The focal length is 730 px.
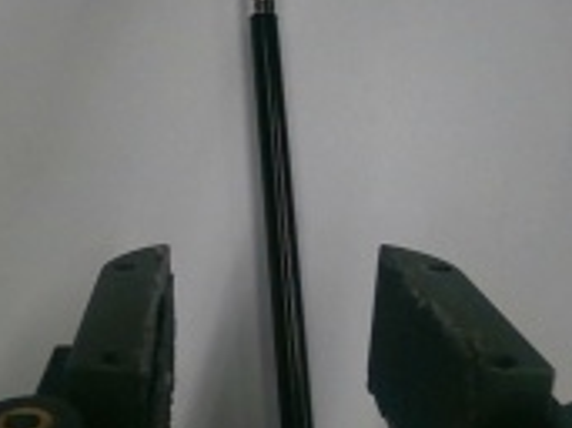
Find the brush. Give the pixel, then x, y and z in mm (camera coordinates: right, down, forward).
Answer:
[282, 275], at (-1, 12, 137)

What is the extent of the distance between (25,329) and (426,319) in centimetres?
7.7

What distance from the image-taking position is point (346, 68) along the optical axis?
6.08 inches

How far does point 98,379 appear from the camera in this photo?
71mm

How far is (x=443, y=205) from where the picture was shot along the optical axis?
0.148 meters

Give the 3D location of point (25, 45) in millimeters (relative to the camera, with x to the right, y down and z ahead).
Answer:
(-53, -34, 145)

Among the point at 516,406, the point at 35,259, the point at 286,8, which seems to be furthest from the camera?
the point at 286,8

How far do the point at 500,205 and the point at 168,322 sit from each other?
0.080 meters

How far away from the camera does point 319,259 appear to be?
0.462 ft

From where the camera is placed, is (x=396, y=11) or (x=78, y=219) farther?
(x=396, y=11)

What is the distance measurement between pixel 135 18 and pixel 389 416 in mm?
98

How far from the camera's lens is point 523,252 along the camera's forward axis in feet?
0.485

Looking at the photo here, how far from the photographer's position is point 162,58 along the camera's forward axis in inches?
5.86

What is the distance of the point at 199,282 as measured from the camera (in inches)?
5.35

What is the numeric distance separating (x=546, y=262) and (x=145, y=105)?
85 millimetres

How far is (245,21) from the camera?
154 mm

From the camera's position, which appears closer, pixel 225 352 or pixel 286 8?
pixel 225 352

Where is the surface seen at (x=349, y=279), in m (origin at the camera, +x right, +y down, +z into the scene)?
(0.012, 0.013, 0.141)
